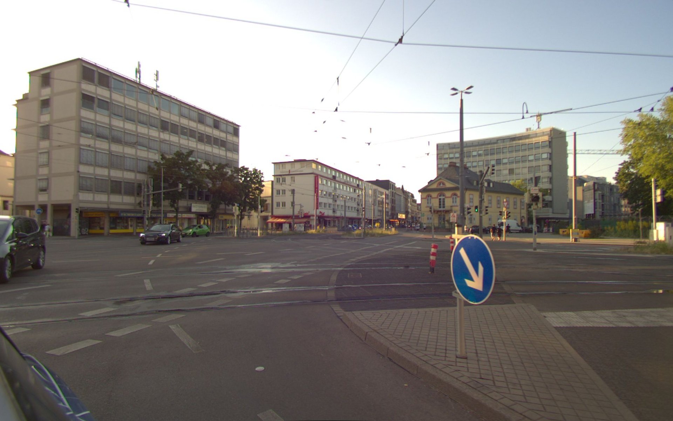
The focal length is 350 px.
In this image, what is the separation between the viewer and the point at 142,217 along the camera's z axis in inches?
1766

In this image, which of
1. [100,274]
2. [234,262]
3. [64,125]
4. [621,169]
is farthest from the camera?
[621,169]

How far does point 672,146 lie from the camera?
181ft

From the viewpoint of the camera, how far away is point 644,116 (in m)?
59.9

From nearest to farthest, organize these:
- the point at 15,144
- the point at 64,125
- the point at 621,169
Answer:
the point at 64,125 → the point at 15,144 → the point at 621,169

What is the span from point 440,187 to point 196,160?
1951 inches

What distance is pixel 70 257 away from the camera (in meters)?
15.0

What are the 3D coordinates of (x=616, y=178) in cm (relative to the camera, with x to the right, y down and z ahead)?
(5465, -578, 6715)

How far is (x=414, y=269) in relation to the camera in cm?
1060

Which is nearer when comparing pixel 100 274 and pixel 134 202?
pixel 100 274

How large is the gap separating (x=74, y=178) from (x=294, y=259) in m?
37.7

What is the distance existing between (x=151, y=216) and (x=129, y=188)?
14.3 feet

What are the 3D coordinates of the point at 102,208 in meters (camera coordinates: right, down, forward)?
(-27.32, -0.04, 41.76)

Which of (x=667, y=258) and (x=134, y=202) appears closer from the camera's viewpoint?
(x=667, y=258)

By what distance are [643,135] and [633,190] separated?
11031mm

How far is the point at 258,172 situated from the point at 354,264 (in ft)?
169

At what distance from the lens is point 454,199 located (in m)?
73.7

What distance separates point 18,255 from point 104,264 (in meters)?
3.14

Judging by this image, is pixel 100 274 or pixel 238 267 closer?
pixel 100 274

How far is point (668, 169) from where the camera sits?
5426cm

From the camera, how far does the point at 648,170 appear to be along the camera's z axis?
5719cm

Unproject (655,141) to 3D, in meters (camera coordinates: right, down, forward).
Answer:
(51.17, -10.36, 55.12)

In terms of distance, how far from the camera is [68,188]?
39.6m
